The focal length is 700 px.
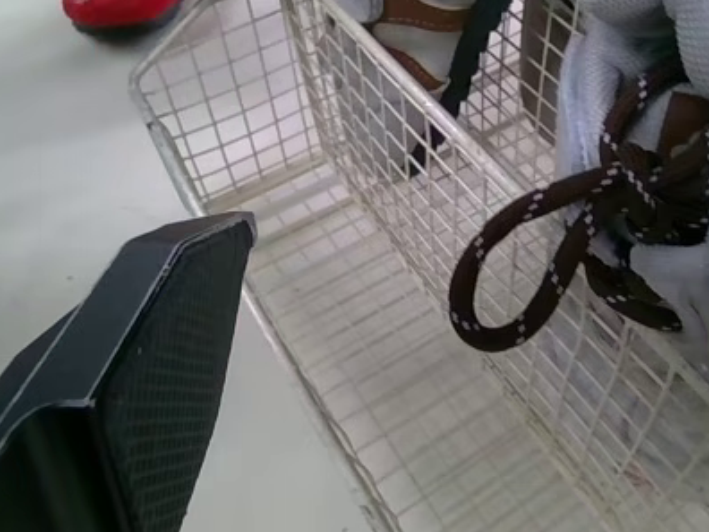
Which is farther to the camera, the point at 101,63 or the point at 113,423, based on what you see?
the point at 101,63

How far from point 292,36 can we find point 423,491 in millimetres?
188

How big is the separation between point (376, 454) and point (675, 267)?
0.574 ft

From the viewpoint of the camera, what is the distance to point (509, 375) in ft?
0.882

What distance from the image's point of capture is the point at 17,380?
0.066m

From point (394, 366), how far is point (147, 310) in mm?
219

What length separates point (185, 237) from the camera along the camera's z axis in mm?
86

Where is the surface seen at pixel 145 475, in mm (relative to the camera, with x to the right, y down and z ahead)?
(-20, 20, 71)

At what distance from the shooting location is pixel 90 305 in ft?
0.240

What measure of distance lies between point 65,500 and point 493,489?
0.672 ft

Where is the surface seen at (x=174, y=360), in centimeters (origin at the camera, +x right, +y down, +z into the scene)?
(-1.8, 1.0, 7.6)

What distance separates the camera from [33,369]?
0.067 m

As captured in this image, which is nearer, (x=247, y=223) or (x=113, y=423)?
(x=113, y=423)

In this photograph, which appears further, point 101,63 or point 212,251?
point 101,63

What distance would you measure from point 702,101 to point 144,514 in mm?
96

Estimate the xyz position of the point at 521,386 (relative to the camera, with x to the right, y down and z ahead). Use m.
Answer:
(0.063, 0.045, 0.264)

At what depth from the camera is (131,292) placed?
74mm

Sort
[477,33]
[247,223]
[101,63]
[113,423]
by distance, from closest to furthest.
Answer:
[113,423] → [247,223] → [477,33] → [101,63]

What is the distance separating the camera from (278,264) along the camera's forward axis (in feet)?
1.071

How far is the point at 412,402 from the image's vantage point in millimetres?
274

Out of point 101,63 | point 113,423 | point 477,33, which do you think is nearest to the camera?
point 113,423

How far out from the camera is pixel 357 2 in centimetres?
21.6
